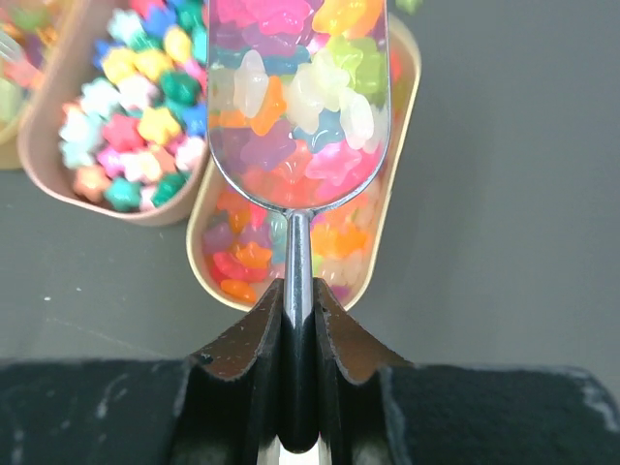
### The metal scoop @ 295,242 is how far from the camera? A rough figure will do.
It's about 4 inches away.

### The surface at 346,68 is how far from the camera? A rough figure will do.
It's about 5 inches away.

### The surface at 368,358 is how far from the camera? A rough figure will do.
It's about 3 inches away.

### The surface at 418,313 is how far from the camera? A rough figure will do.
It's about 9 inches away.

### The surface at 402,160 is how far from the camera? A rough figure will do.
It's about 10 inches away.

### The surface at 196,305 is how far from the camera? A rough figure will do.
It's about 9 inches away.

